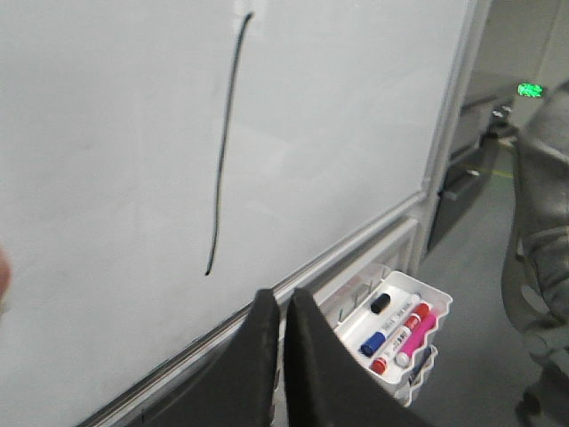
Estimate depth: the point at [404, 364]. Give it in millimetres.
478
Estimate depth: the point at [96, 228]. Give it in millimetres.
187
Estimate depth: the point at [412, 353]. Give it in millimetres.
494
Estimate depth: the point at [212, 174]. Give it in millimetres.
237
